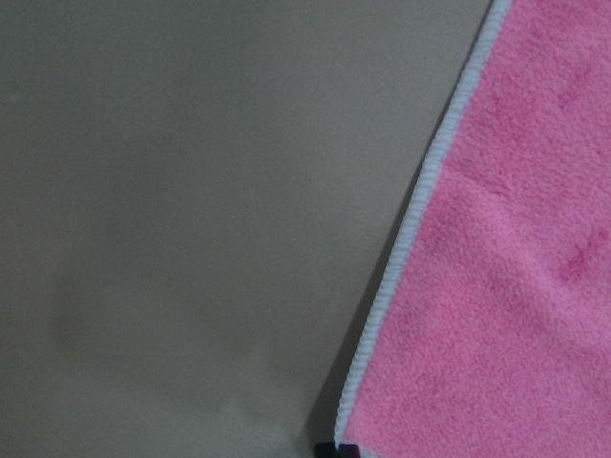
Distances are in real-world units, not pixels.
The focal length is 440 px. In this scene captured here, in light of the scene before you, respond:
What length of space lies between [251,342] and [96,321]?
5.6cm

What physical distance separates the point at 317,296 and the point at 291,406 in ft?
0.141

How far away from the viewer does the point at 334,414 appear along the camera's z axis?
16.8 centimetres

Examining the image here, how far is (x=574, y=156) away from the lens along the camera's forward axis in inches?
6.73

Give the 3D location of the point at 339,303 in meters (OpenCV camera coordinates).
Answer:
(0.013, 0.027, 0.166)

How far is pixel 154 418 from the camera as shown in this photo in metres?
0.163

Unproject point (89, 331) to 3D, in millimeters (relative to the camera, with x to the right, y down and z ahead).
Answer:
(-78, 36, 159)

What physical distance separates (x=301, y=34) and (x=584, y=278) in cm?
14.3

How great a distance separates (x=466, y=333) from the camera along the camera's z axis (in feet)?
0.558

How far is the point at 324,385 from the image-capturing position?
167 mm

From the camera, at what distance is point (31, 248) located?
156 millimetres

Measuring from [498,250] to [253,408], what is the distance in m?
0.110

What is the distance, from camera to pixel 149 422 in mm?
163

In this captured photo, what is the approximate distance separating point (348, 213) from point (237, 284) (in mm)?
49

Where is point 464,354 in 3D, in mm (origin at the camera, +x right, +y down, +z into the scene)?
(61, 48, 170)

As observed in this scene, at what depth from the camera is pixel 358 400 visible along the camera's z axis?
16.8 cm

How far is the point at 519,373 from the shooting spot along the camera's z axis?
17.3 centimetres
